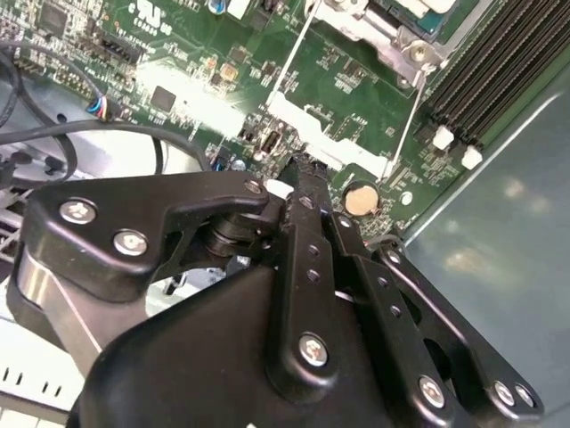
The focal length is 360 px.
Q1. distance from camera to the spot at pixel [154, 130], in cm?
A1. 18.3

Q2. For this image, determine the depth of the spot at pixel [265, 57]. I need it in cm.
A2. 17.2

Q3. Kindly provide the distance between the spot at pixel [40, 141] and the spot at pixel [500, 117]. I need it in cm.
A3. 26.0

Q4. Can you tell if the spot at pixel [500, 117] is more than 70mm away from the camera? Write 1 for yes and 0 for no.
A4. 1

